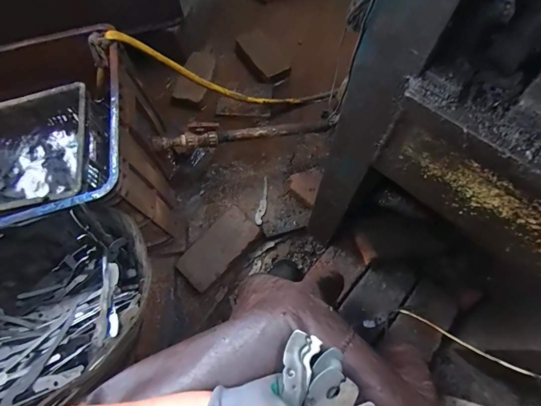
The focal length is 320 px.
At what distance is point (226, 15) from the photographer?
1439 millimetres

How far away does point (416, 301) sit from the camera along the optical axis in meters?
0.834

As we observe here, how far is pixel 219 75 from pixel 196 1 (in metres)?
0.298

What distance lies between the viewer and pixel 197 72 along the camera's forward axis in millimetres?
1185

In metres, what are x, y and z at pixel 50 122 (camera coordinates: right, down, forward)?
(-0.625, -0.229, 0.903)

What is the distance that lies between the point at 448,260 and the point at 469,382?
11.71 inches

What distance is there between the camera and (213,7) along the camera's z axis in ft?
4.678

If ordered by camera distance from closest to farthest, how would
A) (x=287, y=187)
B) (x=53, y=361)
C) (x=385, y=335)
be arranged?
(x=53, y=361) → (x=385, y=335) → (x=287, y=187)

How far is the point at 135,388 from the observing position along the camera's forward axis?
15.75 inches

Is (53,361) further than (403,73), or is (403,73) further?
(53,361)

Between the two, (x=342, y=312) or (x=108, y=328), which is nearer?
(x=108, y=328)

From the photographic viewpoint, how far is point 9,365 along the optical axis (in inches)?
23.35

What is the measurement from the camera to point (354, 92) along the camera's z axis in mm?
429

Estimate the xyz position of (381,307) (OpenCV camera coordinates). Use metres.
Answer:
(0.288, 0.271, 0.825)

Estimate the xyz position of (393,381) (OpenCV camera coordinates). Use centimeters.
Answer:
(14.3, 20.7, 37.0)

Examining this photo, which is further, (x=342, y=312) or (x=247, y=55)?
(x=247, y=55)

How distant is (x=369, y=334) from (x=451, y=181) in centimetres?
51.5

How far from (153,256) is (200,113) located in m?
0.571

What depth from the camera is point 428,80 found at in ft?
1.118

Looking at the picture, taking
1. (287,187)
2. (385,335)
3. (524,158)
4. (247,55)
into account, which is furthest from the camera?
(247,55)

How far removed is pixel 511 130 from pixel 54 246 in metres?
0.805

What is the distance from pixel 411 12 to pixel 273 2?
1.387 metres

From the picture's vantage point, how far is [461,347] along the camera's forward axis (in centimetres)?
77.4
